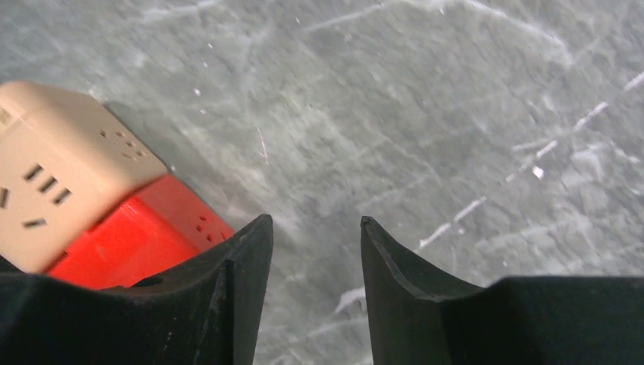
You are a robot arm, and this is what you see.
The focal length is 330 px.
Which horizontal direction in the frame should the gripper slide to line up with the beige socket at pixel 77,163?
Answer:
left
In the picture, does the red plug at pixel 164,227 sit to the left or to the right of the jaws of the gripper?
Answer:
left
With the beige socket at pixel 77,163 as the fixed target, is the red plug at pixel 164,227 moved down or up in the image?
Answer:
up
